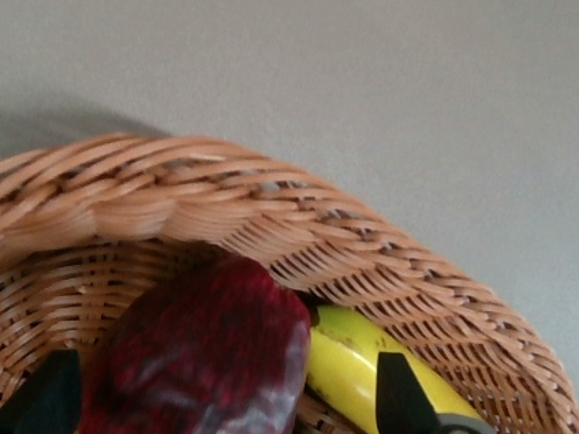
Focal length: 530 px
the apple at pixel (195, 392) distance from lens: 6 inches
